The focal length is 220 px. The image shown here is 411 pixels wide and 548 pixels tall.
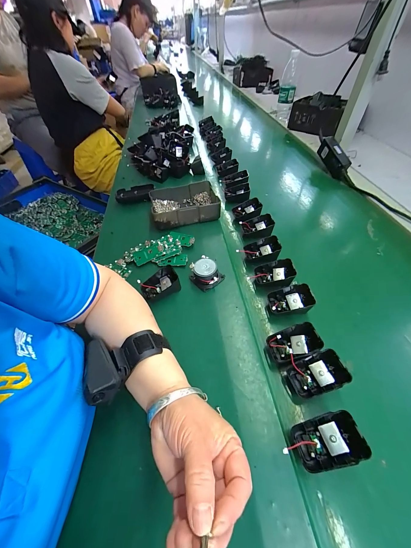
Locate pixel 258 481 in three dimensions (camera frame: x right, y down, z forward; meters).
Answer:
(0.057, 0.225, 0.236)

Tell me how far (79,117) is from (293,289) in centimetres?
132.3

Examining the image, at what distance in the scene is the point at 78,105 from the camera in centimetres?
101.8

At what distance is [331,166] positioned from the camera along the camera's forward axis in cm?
65.5

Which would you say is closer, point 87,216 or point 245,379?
point 245,379

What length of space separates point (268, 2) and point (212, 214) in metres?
1.82

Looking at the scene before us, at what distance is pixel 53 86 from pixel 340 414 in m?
1.54

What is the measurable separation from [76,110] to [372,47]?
1.18 m

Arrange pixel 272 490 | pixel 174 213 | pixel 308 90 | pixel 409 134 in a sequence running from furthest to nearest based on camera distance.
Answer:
pixel 308 90, pixel 409 134, pixel 174 213, pixel 272 490

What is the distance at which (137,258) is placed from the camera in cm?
45.6

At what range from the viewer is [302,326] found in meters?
0.32

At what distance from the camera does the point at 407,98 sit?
0.79 m

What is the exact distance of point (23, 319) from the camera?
19.6cm

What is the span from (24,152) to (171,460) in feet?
6.97

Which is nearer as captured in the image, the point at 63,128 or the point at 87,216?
the point at 87,216

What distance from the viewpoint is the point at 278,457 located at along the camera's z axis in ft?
0.81

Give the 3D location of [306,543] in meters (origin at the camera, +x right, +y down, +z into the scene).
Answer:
(0.095, 0.255, 0.206)

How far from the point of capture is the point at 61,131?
117.2 centimetres

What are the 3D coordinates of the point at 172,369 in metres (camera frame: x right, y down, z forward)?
(-0.037, 0.105, 0.238)

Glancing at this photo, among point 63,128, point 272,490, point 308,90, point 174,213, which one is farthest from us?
point 63,128

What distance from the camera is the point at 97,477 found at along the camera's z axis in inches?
9.93

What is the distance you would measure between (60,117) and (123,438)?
1.47 m

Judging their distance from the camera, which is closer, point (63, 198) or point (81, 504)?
point (81, 504)
